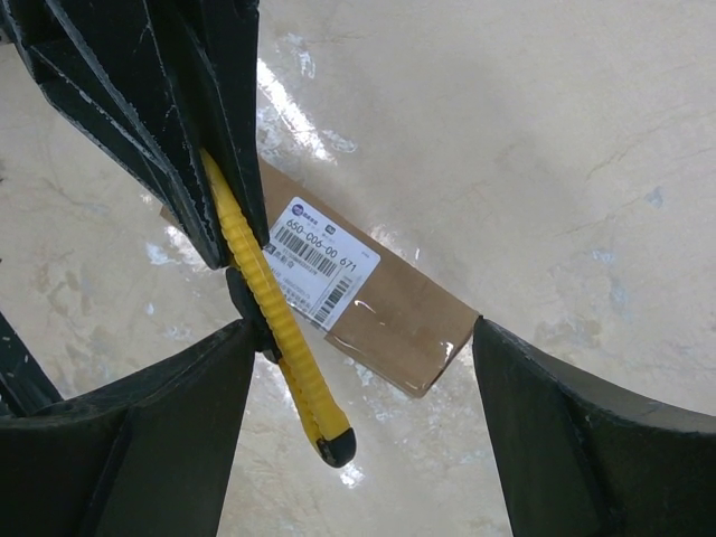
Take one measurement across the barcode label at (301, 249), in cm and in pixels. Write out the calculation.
Actual size ≈ 4.8 cm
Endpoints: (277, 233), (333, 271)
Size in the image = sqrt((333 - 277)^2 + (271 - 233)^2) = 68 px
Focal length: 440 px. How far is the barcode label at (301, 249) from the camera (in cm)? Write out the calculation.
Distance from the camera = focal length * actual size / size in the image = 440 * 4.8 / 68 = 31.1 cm
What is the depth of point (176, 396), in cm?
8.9
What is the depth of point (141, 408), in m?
0.076
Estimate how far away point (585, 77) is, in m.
0.383
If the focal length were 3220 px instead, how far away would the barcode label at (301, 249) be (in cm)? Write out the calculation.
Distance from the camera = focal length * actual size / size in the image = 3220 * 4.8 / 68 = 227.3 cm
